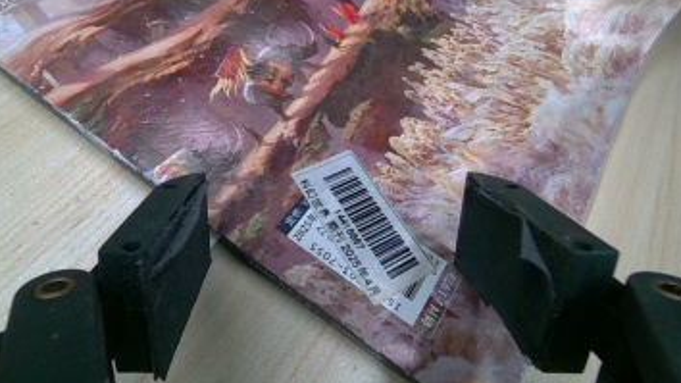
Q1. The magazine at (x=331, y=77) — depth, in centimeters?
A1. 13.5 cm

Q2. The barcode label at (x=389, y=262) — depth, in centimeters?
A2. 11.0 cm

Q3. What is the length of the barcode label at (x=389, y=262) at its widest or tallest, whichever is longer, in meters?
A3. 0.041 m

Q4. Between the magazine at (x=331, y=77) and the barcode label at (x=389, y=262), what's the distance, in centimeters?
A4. 6.2 cm

